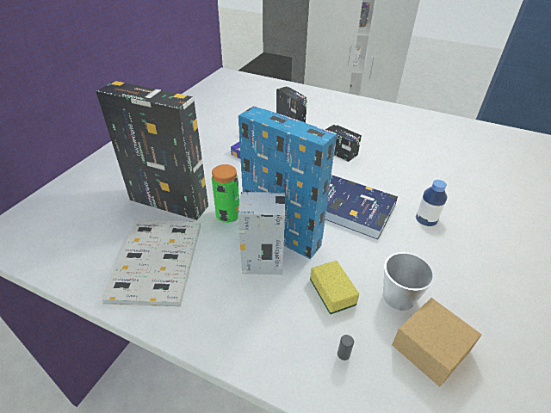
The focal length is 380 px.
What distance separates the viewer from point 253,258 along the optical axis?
2.567 ft

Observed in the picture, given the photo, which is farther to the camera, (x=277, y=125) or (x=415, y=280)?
(x=415, y=280)

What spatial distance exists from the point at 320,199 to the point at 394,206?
12.68 inches

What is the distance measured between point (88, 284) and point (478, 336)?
29.35 inches

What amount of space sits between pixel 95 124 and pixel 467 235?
105.3 cm

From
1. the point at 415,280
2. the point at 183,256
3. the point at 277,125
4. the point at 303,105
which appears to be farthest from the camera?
the point at 303,105

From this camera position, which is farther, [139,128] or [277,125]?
[139,128]

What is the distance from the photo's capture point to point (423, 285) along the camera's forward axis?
2.442 ft

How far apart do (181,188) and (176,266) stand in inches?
7.27

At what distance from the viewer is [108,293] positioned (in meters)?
0.756

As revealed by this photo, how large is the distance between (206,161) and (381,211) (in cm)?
52.2

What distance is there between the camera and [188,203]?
910 millimetres

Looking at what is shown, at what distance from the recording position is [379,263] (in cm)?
84.3

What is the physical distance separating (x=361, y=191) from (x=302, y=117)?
279 millimetres

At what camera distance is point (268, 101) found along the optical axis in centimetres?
141.8

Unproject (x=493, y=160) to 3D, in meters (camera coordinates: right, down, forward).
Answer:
(0.654, -0.138, 1.150)

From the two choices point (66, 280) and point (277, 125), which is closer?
point (277, 125)

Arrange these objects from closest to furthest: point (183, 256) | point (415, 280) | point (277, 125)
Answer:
1. point (277, 125)
2. point (415, 280)
3. point (183, 256)

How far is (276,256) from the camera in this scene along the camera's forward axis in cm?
77.8

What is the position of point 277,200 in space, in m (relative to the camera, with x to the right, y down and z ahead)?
(0.004, -0.012, 0.732)

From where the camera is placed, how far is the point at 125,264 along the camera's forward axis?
81.2 cm

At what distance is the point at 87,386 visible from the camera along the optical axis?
4.769 feet

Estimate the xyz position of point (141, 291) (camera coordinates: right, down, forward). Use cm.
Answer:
(-26.6, 16.8, 76.2)
